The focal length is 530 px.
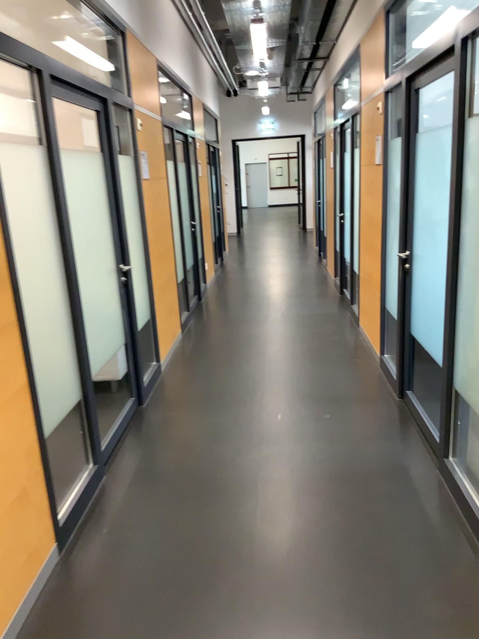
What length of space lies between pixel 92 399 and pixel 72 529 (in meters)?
0.68

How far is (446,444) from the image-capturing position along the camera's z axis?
2.56m

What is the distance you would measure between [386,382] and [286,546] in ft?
6.04

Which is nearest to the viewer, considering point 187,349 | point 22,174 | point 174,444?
point 22,174

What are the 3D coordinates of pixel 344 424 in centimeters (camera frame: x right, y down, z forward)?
(66, 70, 334)

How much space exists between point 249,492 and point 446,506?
939mm

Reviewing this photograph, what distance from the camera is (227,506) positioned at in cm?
259

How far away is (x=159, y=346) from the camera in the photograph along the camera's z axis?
4551mm

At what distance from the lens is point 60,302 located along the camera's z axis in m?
2.50

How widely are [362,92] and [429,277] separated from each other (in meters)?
2.09

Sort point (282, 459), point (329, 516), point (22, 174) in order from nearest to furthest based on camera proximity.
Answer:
point (22, 174)
point (329, 516)
point (282, 459)

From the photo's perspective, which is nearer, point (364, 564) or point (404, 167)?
point (364, 564)

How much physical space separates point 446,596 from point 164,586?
108cm

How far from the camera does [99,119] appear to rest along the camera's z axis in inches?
132

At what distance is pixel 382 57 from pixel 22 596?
403 centimetres

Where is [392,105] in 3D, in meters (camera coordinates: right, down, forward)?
(0.93, -1.26, 3.23)

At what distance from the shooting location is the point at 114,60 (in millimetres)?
3770

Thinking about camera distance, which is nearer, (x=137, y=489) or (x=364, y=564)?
(x=364, y=564)

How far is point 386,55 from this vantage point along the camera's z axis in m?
4.02

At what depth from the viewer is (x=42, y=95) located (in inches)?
95.0

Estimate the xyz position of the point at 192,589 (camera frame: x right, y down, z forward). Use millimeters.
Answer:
(-182, 1087, 2094)

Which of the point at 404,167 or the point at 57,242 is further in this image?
the point at 404,167

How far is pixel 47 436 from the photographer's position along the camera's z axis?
2.27m
